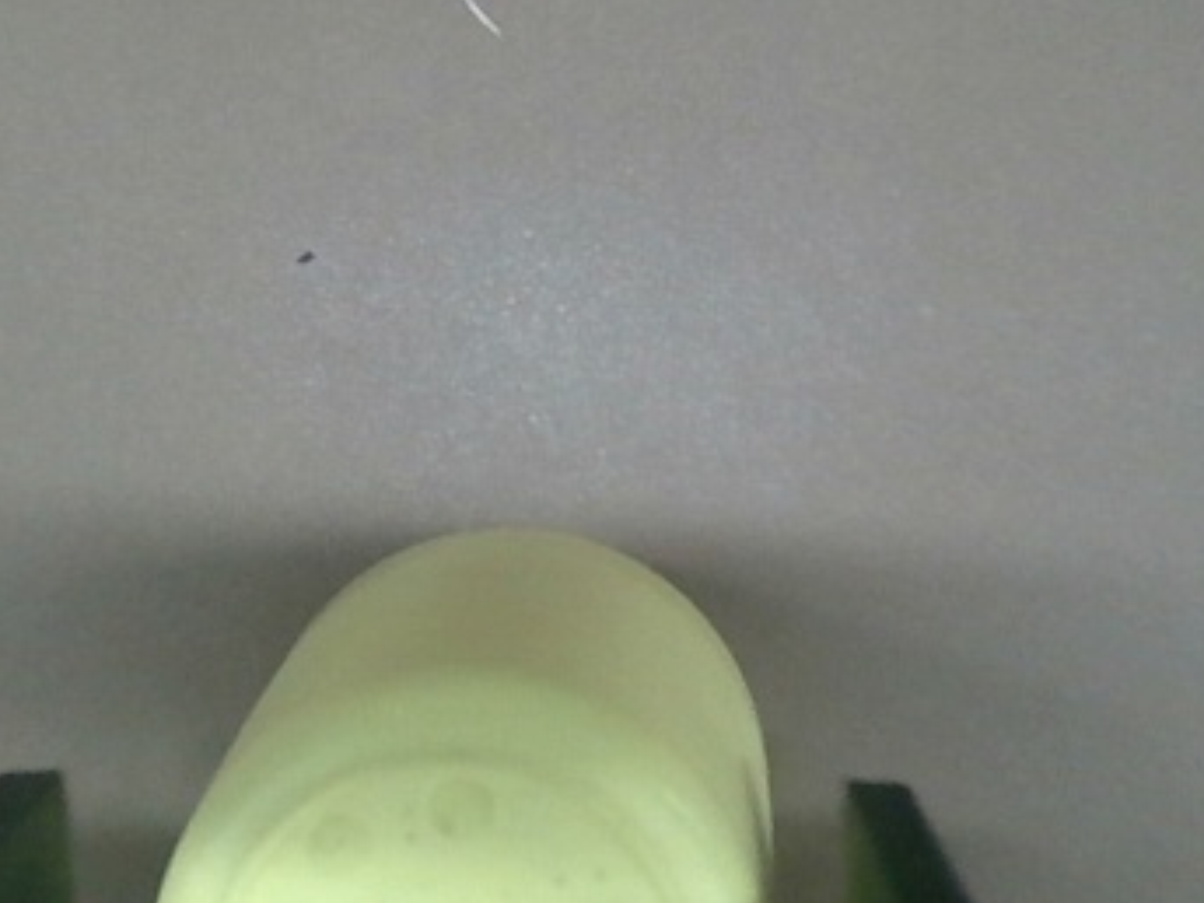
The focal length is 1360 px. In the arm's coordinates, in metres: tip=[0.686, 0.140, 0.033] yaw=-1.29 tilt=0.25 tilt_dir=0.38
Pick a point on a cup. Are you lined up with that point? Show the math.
Cup: at (467, 866)
Where the gripper would land: (469, 820)
Error right in the image ≈ 0.004 m
Error up in the image ≈ 0.007 m (measured parallel to the ground, though from here the point appears below the landing spot)
Image right, in the arm's axes = (cos(yaw), sin(yaw)) = (cos(-1.29), sin(-1.29)) = (0.277, -0.961)
Image up, in the arm's axes = (-sin(yaw), cos(yaw)) = (0.961, 0.277)
Move = error right * image right + error up * image up = 0.004 * (0.277, -0.961) + 0.007 * (0.961, 0.277) = (0.008, -0.002) m
Target = tip + move = (0.686, 0.140) + (0.008, -0.002) = (0.694, 0.138) m
Distance to move = sqrt(0.008^2 + (-0.002)^2) = 0.008 m
Lined up (within 0.02 m)? 0.008 < 0.02, so yes
